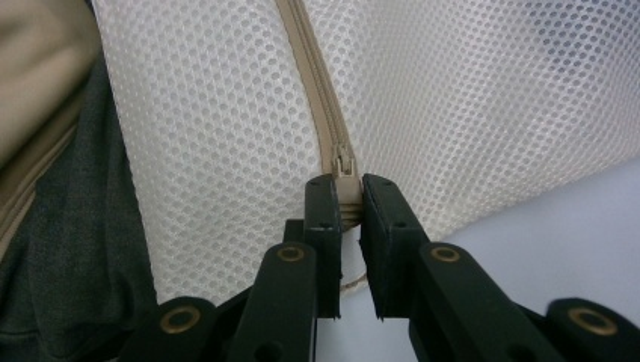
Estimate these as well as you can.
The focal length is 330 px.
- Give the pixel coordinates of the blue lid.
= No blue lid visible
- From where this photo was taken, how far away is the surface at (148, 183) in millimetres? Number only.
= 101
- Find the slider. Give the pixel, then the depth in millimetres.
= (344, 168), 97 millimeters
